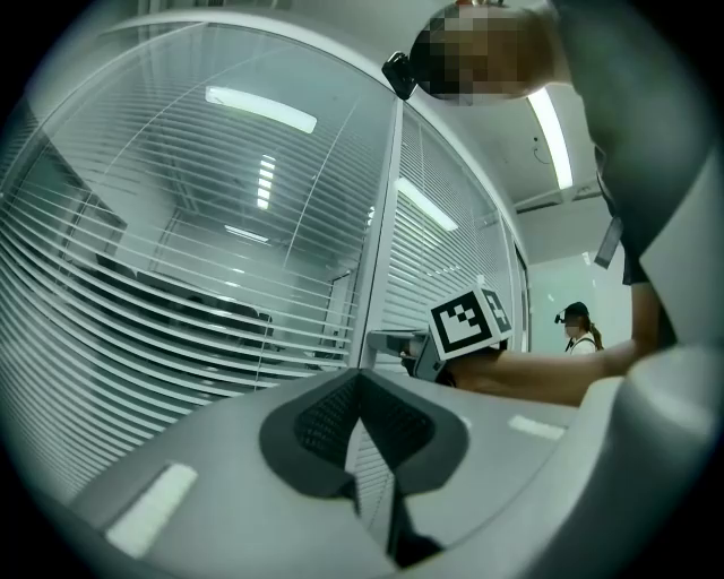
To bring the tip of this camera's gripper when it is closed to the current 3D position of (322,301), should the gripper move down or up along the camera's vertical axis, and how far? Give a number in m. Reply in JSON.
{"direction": "up", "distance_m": 0.030}

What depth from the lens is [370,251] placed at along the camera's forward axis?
355 millimetres

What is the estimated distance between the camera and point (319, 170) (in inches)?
12.80

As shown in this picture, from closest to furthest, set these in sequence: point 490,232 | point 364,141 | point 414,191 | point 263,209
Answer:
point 263,209 < point 364,141 < point 414,191 < point 490,232

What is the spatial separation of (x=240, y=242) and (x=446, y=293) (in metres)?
0.537

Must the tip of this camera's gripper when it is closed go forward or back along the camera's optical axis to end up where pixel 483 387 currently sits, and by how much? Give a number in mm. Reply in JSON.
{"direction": "forward", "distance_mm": 30}

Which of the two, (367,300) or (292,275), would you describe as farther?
(367,300)

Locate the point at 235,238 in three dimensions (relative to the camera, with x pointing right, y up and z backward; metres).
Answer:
(-0.198, 0.078, -0.225)

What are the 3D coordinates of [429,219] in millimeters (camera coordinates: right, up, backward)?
(218, 224, -517)

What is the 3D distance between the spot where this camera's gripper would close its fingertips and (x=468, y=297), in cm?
12.0

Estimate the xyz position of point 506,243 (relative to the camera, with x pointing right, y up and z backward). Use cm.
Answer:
(113.1, 35.1, -109.3)

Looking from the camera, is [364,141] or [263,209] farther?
[364,141]

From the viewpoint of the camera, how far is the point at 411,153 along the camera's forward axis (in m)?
0.549

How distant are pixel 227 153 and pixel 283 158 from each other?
110 millimetres

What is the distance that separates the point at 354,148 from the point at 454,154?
2.772 feet

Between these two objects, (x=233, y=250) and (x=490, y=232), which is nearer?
(x=233, y=250)

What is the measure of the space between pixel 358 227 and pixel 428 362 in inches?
11.55

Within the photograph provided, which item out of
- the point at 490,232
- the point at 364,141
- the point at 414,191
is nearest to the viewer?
the point at 364,141

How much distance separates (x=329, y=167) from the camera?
34.1 centimetres

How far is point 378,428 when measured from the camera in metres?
0.081

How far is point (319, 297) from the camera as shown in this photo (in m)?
0.291

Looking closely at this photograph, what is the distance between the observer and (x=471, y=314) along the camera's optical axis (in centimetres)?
15.3

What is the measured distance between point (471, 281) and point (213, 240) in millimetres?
792

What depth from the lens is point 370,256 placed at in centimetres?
35.2

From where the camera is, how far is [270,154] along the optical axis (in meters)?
0.266

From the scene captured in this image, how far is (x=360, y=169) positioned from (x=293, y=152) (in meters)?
0.172

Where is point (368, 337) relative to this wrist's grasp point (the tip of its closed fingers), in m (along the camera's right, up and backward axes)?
(0.001, -0.032, -0.176)
